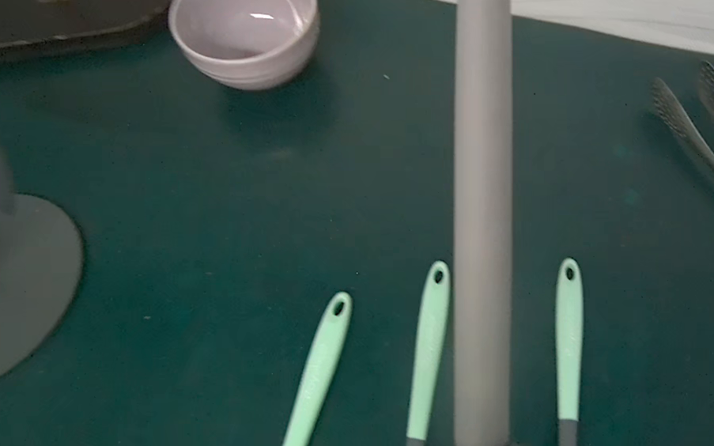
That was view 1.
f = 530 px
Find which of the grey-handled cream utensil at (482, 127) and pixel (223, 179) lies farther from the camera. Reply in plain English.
Out of the grey-handled cream utensil at (482, 127) and pixel (223, 179), the one further from the camera is pixel (223, 179).

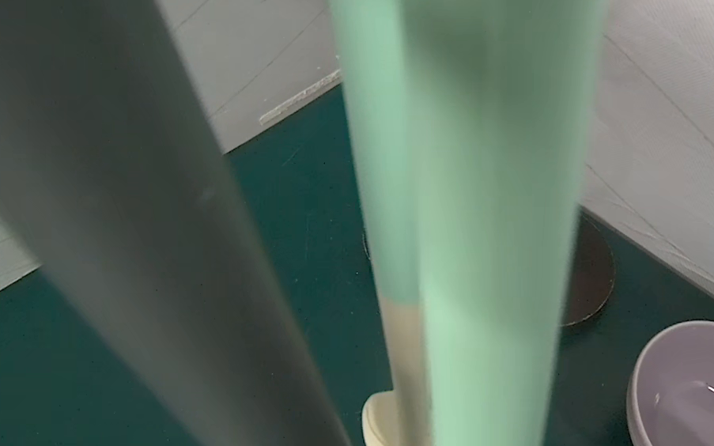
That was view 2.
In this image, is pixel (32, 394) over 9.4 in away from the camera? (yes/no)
Yes.

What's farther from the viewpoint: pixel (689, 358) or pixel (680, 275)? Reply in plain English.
Between pixel (689, 358) and pixel (680, 275), the greater distance from the camera belongs to pixel (680, 275).

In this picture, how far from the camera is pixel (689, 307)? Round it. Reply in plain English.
The depth of pixel (689, 307) is 17 in.

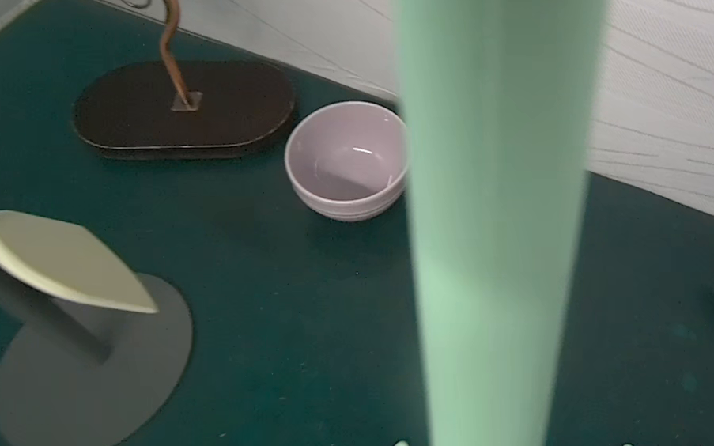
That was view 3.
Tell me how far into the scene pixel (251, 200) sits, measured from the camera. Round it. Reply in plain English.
Pixel (251, 200) has a depth from the camera of 23 in.

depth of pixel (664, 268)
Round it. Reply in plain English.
In this image, the depth of pixel (664, 268) is roughly 19 in.

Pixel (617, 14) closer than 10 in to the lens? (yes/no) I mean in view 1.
No.

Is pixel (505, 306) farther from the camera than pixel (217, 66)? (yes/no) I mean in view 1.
No.

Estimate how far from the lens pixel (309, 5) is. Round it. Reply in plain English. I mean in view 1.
Looking through the camera, pixel (309, 5) is about 20 in away.

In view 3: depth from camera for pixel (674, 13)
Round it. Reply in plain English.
By my estimate, pixel (674, 13) is 15 in from the camera.

